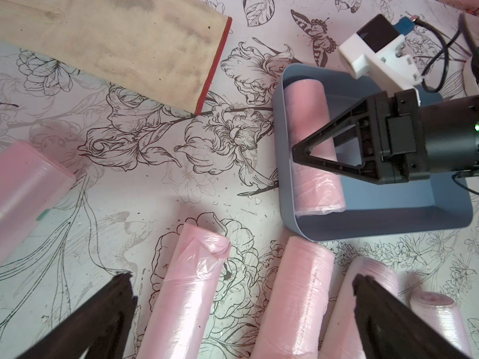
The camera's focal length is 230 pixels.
(1) Hit the blue-grey storage box located at [390, 220] from its right side, as seen in the image: would it move toward the picture's middle? Answer in JSON.
Solution: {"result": "yes"}
(2) To grab the beige work glove located at [99, 29], should the gripper head right or left in the camera's view? Answer in JSON.
Solution: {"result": "left"}
